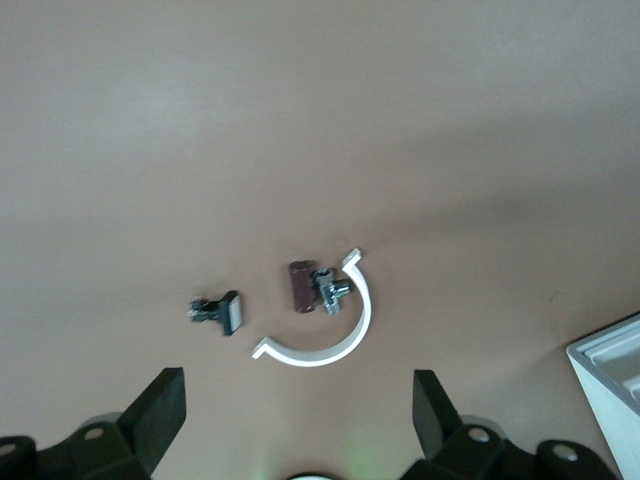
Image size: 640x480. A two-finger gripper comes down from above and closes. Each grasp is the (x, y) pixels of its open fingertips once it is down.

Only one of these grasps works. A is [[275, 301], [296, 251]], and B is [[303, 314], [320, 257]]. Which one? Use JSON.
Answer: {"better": "B", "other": "slips"}

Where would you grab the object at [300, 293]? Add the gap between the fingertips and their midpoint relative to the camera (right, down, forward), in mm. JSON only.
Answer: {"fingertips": [[314, 313], [322, 260]], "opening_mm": 76, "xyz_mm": [-6, 56, 498]}

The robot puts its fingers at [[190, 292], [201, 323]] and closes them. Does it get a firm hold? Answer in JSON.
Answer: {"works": true}

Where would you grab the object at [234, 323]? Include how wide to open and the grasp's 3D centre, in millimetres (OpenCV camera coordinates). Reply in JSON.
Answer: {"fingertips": [[210, 284], [240, 338]], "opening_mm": 86, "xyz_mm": [-128, 89, 508]}

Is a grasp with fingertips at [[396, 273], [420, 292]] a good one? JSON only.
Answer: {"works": false, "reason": "misses"}

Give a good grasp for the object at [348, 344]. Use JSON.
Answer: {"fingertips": [[340, 327], [362, 345]]}

